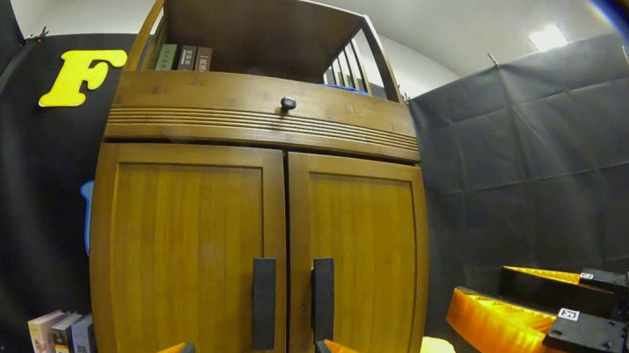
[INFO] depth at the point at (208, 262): 34.6 cm.
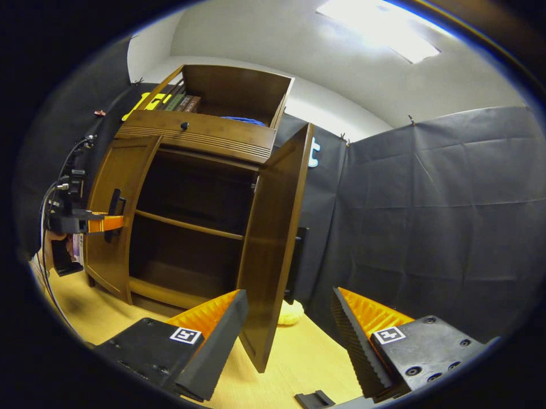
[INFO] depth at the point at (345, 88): 185.6 cm.
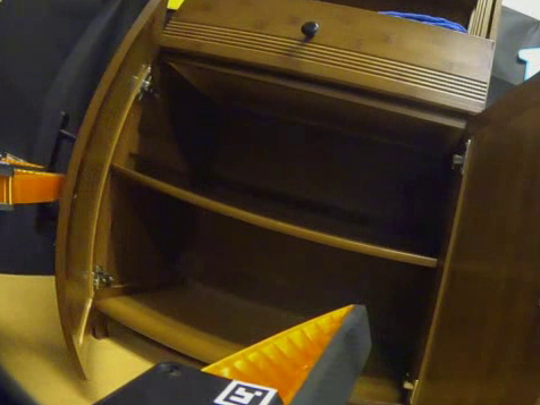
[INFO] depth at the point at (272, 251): 85.8 cm.
